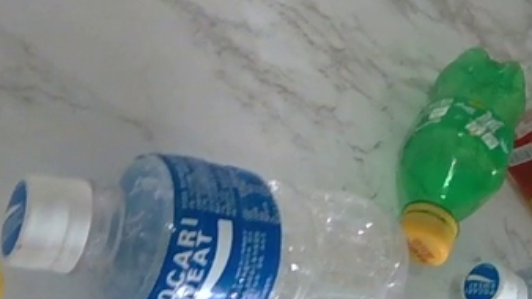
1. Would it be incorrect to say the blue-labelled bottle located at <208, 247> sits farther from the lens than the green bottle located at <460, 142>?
yes
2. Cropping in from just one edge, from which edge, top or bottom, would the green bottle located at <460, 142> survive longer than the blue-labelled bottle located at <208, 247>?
bottom
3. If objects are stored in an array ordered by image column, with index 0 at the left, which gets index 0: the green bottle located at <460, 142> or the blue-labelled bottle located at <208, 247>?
the blue-labelled bottle
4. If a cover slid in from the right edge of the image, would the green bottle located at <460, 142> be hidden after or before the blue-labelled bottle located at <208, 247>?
before
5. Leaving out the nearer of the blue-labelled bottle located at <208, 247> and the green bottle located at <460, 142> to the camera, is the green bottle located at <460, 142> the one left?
yes
